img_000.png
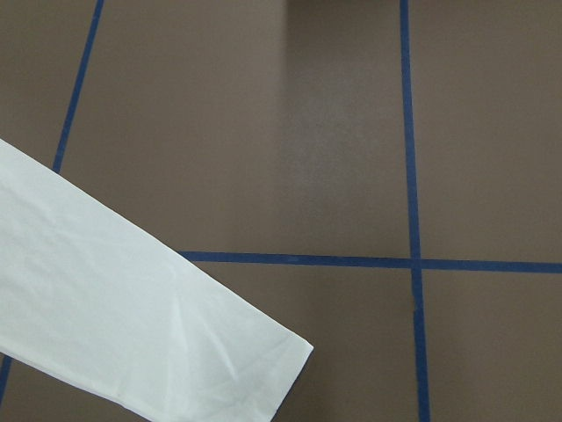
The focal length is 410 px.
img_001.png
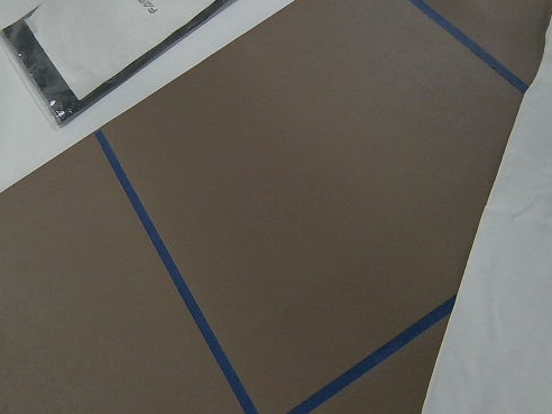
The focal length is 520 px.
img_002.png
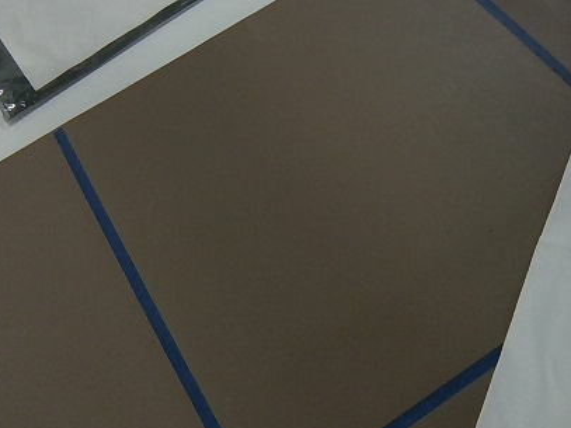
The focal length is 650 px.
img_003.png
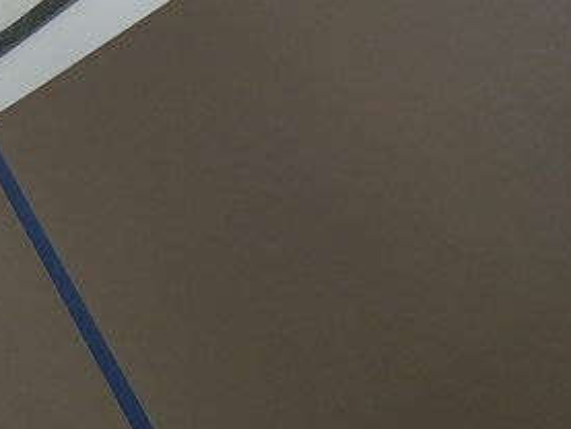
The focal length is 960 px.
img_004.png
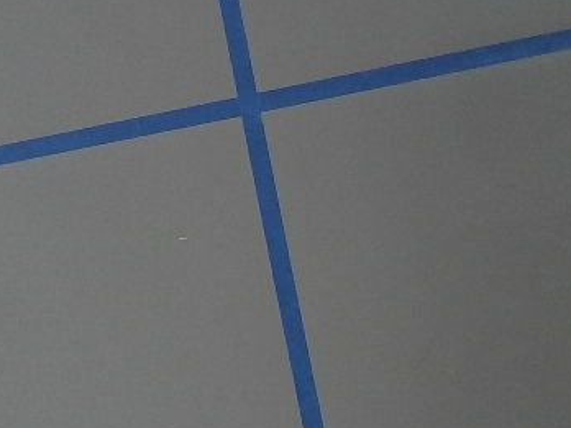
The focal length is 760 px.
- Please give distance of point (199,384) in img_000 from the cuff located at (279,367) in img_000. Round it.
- About 8 cm apart.
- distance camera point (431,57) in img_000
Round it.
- 47 cm.
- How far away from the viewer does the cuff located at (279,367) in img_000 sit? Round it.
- It's about 38 cm away.
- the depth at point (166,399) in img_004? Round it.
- 37 cm or so.
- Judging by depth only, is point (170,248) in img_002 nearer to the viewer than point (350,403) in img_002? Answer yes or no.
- No.
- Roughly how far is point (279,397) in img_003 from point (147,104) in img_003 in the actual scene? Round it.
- They're about 22 cm apart.
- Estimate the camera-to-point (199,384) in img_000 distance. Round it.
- Somewhere near 38 cm.
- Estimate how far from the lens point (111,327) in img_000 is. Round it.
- About 40 cm from the camera.
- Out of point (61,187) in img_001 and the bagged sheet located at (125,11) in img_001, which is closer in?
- It's point (61,187) in img_001.
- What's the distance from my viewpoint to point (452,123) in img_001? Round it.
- About 54 cm.
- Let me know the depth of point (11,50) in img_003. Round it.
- 81 cm or so.
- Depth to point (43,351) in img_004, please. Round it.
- Point (43,351) in img_004 sits about 37 cm away.
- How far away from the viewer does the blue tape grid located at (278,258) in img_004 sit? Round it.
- That's 38 cm.
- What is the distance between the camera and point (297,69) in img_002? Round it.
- I'd estimate 61 cm.
